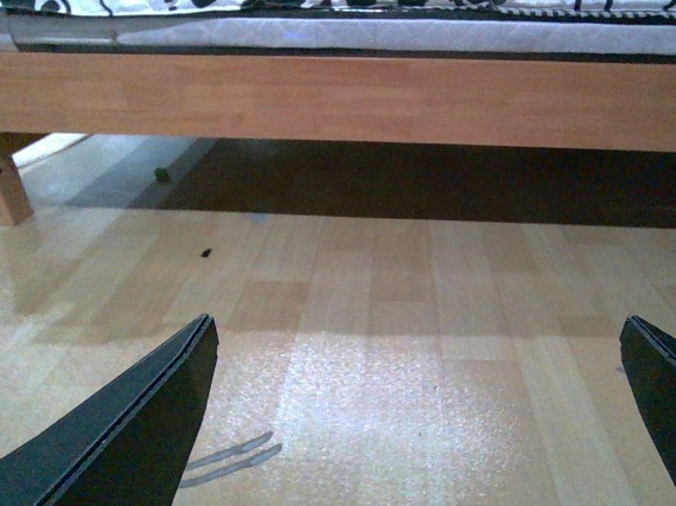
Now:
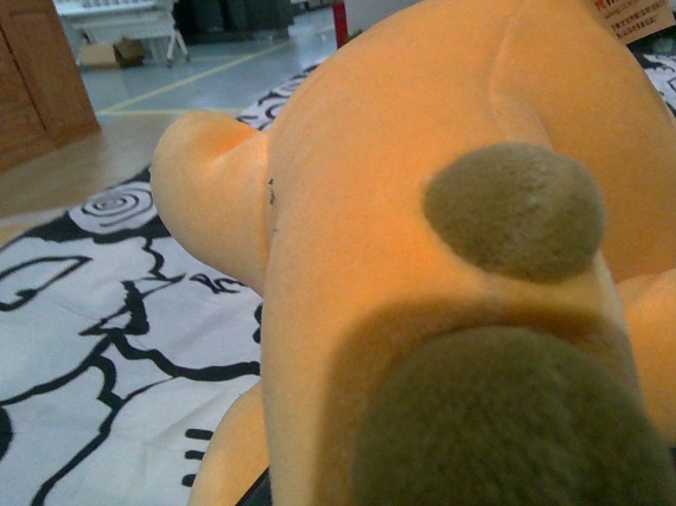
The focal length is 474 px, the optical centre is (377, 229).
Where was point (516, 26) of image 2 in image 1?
out of view
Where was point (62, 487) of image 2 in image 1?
out of view
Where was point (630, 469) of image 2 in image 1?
on the gripper
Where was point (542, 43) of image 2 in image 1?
out of view
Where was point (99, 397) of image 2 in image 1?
out of view
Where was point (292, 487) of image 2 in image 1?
out of view
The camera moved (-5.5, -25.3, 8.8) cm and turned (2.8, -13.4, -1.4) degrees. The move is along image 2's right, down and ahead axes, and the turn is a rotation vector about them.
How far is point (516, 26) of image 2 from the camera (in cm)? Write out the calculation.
Same point in image 1: out of view, so can't triangulate
Depth ≈ 11.8 cm
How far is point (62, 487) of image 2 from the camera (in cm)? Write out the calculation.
Same point in image 1: out of view, so can't triangulate
Depth ≈ 27.1 cm
